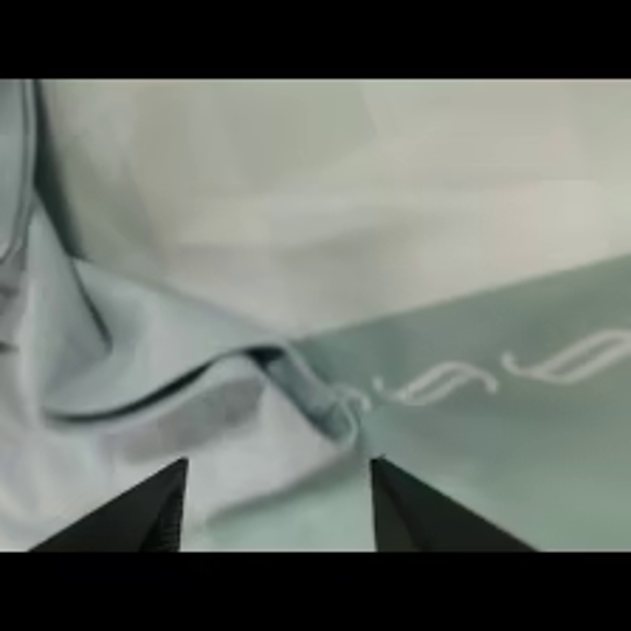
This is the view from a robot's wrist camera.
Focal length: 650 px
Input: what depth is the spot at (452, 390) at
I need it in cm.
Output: ~16.9 cm.
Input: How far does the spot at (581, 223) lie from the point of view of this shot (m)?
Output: ~0.134 m.
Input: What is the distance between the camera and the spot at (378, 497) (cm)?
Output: ~18.6 cm.
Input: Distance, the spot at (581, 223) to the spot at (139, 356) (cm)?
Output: ~14.2 cm.
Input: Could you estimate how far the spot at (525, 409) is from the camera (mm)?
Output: ~158 mm.
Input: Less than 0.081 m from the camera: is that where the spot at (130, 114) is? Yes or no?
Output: No.
